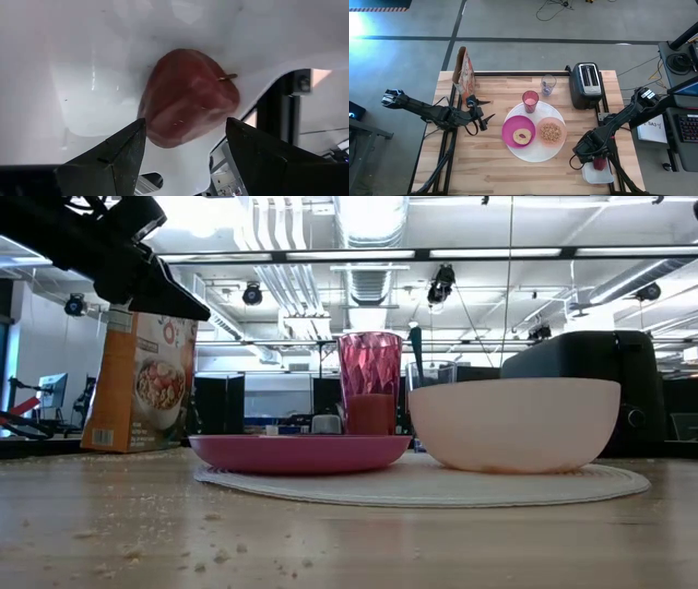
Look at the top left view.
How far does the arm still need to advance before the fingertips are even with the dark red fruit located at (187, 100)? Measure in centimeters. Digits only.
1.2
